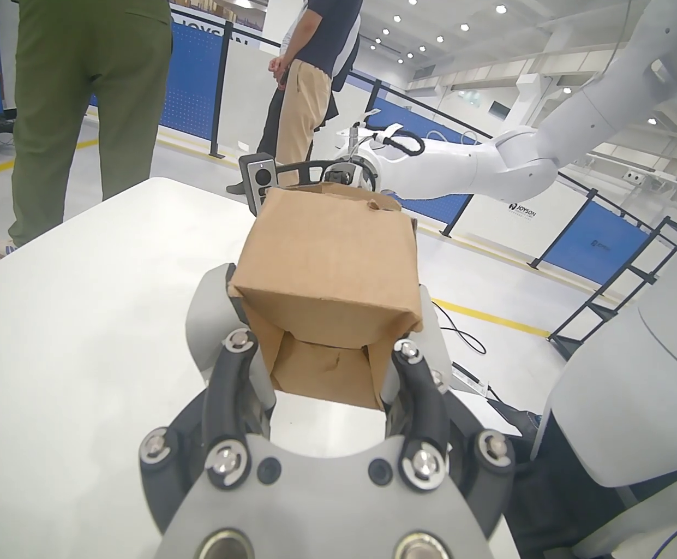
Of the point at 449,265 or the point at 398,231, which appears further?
the point at 449,265

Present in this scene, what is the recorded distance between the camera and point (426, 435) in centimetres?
6.5

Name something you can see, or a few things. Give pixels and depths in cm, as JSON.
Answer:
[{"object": "carton", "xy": [326, 267], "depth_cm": 11.0}]

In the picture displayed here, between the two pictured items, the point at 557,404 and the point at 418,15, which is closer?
the point at 557,404

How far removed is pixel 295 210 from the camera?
129 mm

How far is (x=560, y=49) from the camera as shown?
3.727 m

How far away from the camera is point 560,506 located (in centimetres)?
48.1

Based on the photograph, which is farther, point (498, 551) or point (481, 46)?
point (481, 46)

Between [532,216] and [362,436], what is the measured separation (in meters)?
4.101

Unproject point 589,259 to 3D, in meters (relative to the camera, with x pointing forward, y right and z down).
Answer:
(3.700, 3.610, -0.291)

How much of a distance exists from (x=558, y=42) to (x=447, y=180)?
19.046 ft

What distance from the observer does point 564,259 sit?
3.722 metres

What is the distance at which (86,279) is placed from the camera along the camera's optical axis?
0.283 m

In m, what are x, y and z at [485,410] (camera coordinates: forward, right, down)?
(0.709, 0.406, 0.360)

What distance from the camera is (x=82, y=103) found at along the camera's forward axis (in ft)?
2.107

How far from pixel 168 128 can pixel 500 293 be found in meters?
3.758

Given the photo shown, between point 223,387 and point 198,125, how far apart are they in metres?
3.363

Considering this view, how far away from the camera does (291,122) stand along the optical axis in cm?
126.8
